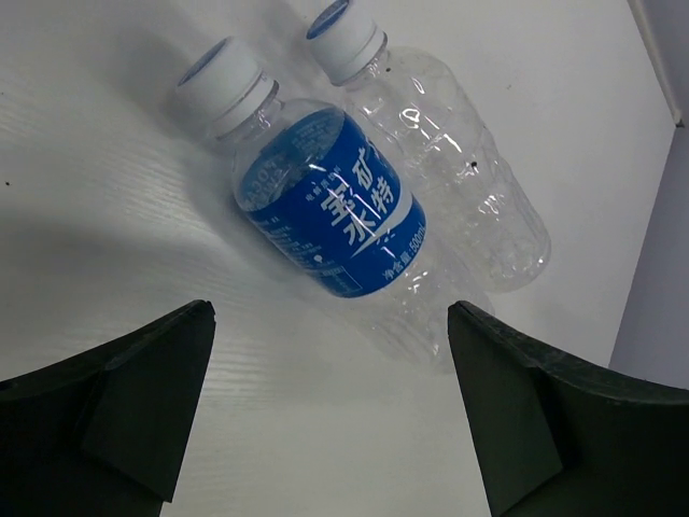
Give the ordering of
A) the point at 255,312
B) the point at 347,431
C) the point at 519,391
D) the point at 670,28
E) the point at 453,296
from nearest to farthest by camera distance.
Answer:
the point at 519,391 → the point at 255,312 → the point at 453,296 → the point at 347,431 → the point at 670,28

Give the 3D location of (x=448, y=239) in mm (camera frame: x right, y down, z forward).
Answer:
(58, -14, 245)

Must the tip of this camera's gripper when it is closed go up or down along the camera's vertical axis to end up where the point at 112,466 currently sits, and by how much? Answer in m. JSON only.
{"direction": "down", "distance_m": 0.026}

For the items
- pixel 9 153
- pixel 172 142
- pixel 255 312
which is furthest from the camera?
pixel 255 312

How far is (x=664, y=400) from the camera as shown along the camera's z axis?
0.059m

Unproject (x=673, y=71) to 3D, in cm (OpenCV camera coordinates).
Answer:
(46.0, -27.2, 58.9)

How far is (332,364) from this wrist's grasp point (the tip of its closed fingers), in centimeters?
12.4

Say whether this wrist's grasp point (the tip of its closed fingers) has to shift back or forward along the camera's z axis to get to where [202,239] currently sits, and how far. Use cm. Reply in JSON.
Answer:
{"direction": "forward", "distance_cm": 4.7}

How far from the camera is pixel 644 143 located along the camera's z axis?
62.3cm

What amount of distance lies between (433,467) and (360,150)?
0.997ft

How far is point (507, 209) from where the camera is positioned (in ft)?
0.852

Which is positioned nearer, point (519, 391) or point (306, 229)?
point (519, 391)

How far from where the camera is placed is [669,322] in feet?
2.070

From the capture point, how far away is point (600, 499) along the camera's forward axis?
67 mm

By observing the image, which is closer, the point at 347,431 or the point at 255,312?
the point at 255,312

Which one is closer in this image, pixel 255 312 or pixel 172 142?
pixel 172 142

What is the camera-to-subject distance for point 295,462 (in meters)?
0.257

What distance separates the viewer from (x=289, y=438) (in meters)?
0.251

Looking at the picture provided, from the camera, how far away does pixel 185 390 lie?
0.126 m

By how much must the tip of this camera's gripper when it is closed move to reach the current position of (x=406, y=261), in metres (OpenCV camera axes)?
(0.032, -0.018, 0.042)

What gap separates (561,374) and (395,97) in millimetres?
154

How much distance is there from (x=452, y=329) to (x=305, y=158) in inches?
3.26

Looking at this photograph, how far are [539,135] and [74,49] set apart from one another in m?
0.382

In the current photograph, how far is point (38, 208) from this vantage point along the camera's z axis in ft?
0.504

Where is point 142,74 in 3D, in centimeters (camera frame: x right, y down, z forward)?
(-8.3, -7.7, 17.0)

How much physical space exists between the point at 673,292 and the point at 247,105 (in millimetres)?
729

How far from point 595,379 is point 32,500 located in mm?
101
